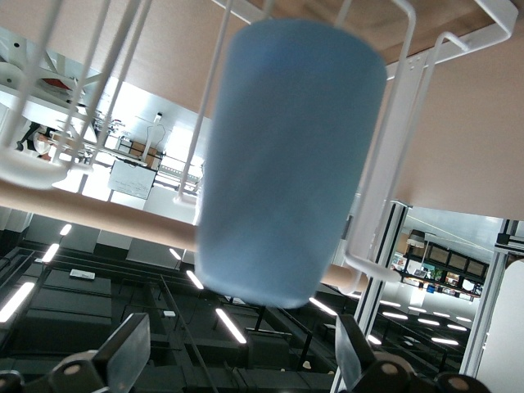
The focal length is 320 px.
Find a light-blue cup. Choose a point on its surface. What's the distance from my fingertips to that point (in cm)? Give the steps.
Where the fingertips would meet: at (244, 320), depth ≈ 16.4 cm
Light-blue cup: at (303, 83), depth ≈ 11.1 cm
Forward = object depth - fingertip depth = 11.1 - 16.4 = -5.3 cm
Right of the fingertips ≈ 2.4 cm
Down from the fingertips ≈ -10.3 cm
Straight-line distance = √(forward² + right² + down²) = √((-5.3)² + 2.4² + (-10.3)²) = 11.8 cm
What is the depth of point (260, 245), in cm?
11.7
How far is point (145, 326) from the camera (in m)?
0.145
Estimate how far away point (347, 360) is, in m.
0.128
